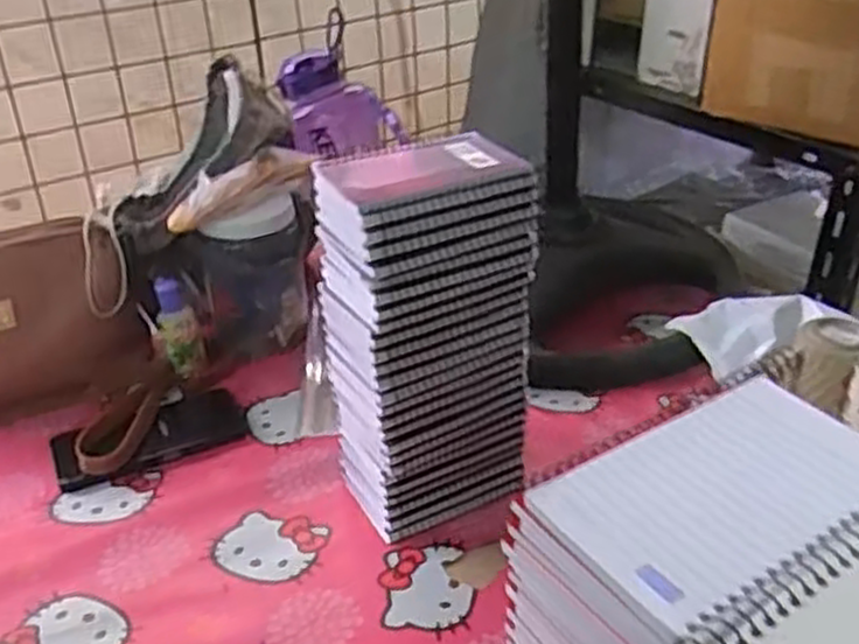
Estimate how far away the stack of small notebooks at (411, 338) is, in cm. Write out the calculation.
Edges: (417, 144), (441, 524)
True size ≈ 29.3 cm
Size in the image = sqrt((441 - 417)^2 + (524 - 144)^2) = 381 px
Focal length ≈ 890 px
Depth = focal length * true size / size in the image = 890 * 29.3 / 381 = 68.4 cm
